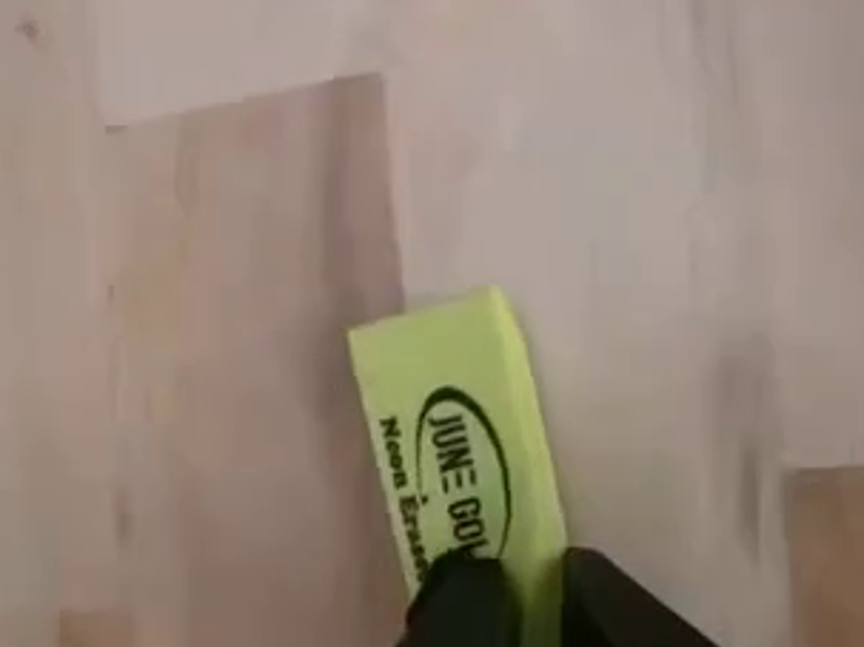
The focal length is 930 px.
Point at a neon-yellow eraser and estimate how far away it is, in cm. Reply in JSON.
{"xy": [466, 494], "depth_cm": 10.9}
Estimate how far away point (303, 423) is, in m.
0.12
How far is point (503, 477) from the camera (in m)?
0.11
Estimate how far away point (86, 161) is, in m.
0.13
